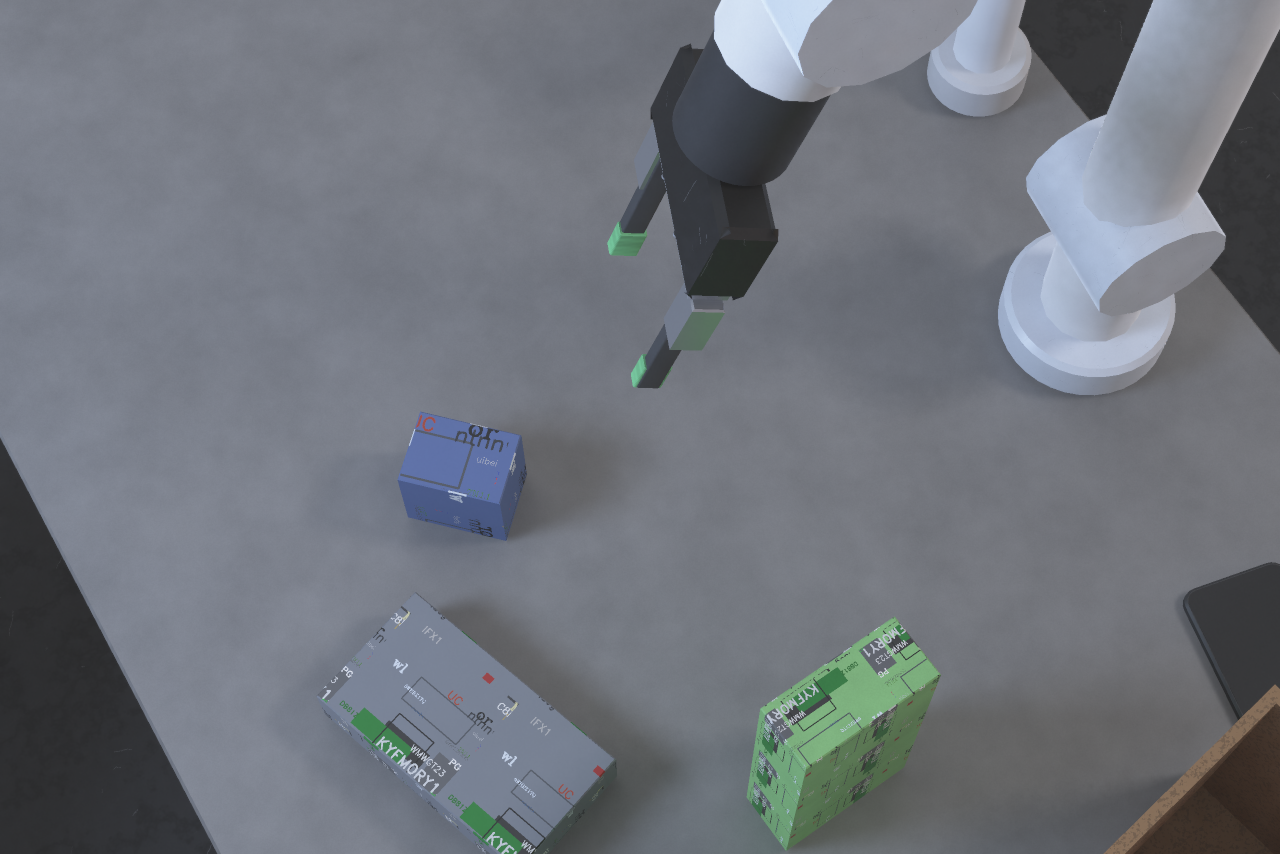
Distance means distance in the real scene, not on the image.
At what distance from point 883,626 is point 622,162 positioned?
1.516ft

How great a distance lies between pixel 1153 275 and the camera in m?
1.252

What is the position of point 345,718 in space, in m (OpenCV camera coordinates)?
(-0.174, 0.173, 1.255)

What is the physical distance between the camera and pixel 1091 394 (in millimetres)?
1376

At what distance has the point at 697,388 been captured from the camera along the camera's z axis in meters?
1.386

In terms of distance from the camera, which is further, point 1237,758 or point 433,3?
point 433,3

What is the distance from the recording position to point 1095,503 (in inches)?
53.16

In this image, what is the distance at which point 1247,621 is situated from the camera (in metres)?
1.308

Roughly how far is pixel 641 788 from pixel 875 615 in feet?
0.598

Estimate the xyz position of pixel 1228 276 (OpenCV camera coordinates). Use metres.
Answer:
(0.602, -0.154, 2.167)

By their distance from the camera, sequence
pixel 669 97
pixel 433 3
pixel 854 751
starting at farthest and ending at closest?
pixel 433 3, pixel 854 751, pixel 669 97

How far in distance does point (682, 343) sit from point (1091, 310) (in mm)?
391

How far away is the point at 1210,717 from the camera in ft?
4.237

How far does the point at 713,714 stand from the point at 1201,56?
487 mm

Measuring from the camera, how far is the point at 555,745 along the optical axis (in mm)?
1248

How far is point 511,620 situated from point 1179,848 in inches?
16.73

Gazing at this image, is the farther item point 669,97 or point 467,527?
point 467,527

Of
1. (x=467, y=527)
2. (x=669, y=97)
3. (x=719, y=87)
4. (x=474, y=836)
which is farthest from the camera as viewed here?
(x=467, y=527)

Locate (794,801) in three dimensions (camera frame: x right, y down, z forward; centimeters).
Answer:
(8.5, 20.5, 116.1)

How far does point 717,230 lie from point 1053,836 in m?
0.495

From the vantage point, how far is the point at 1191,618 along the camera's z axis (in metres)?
1.311

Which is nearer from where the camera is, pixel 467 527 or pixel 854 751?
pixel 854 751

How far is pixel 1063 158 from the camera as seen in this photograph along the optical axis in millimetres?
1255
